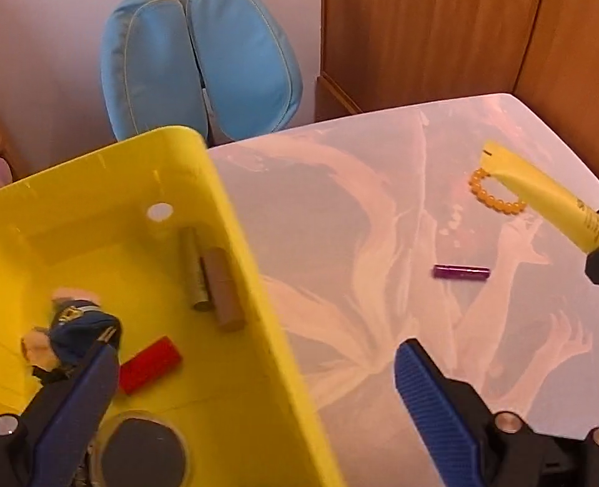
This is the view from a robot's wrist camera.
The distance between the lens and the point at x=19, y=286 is 12 in.
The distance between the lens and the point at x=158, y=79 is 27 in.
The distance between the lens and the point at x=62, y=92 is 37 in.
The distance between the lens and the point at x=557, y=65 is 19 in.
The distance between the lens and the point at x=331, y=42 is 44 in.
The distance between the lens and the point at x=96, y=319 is 10 in.
